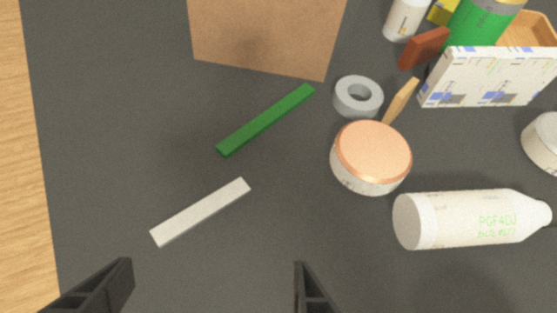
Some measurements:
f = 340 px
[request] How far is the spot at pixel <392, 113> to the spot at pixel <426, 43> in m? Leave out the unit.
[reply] 0.14
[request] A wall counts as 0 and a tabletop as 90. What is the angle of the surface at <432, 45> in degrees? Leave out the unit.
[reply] 0
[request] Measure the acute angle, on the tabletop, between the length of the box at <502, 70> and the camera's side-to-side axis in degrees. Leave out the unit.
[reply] 7
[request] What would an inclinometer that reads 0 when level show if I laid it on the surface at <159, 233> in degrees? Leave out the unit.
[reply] 0
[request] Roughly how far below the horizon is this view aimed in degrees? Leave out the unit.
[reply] 55
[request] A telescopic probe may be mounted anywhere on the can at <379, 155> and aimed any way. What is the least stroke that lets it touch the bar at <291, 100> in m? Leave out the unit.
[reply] 0.07
